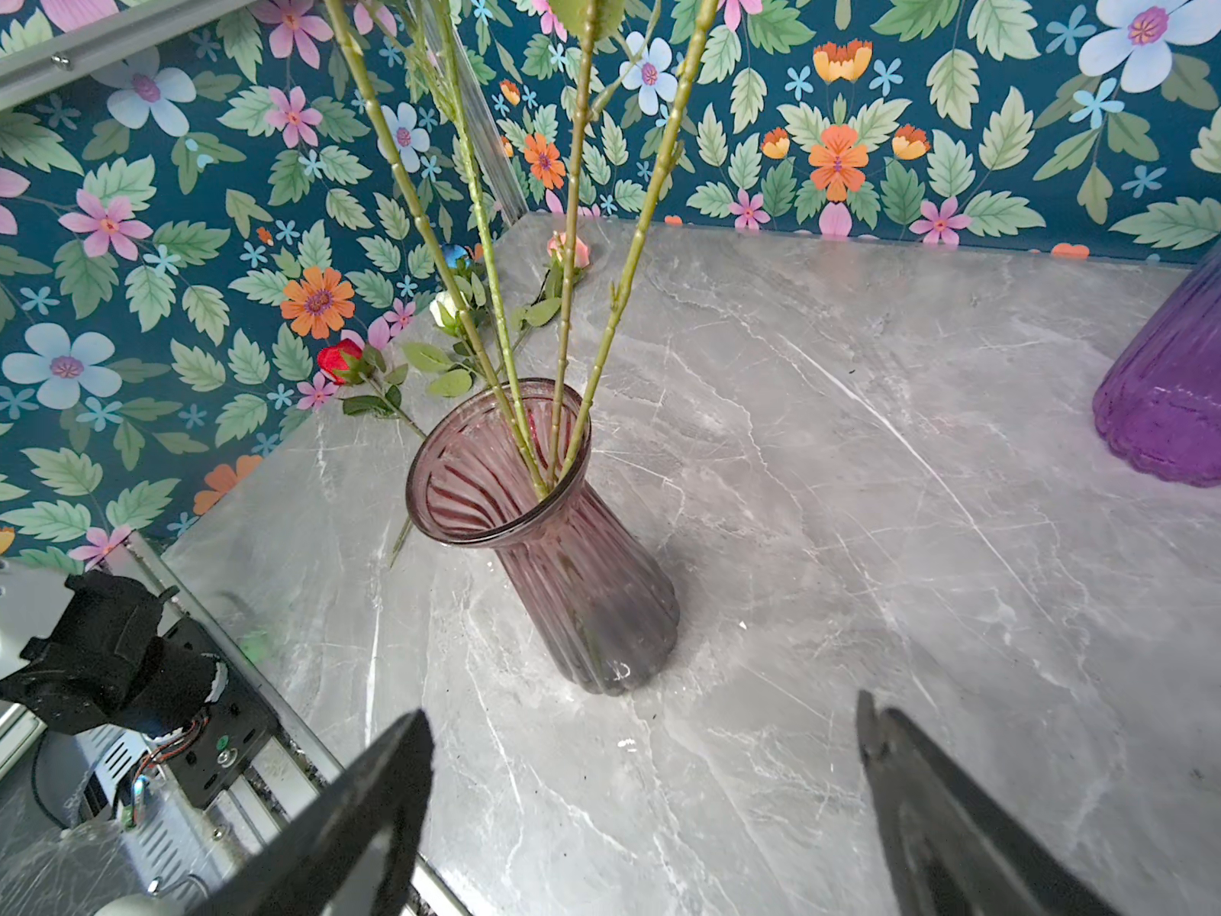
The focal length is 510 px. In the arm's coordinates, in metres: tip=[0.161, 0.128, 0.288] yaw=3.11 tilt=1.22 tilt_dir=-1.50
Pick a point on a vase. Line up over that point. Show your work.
Vase: pixel (594, 589)
Going straight down, the gripper lands at: (766, 886)
Error right in the picture: about -0.071 m
Error up in the picture: about 0.120 m
Picture right, in the arm's axes = (cos(yaw), sin(yaw)) = (cos(3.11), sin(3.11)) = (-1.000, 0.032)
Picture up, in the arm's axes = (-sin(yaw), cos(yaw)) = (-0.032, -1.000)
Move = error right * picture right + error up * picture up = -0.071 * (-1.000, 0.032) + 0.120 * (-0.032, -1.000) = (0.067, -0.122) m
Goal = tip + move = (0.161, 0.128) + (0.067, -0.122) = (0.228, 0.006) m
Distance to move = sqrt(0.067^2 + (-0.122)^2) = 0.139 m
Lined up before moving (within 0.02 m)? 0.139 >= 0.02, so no
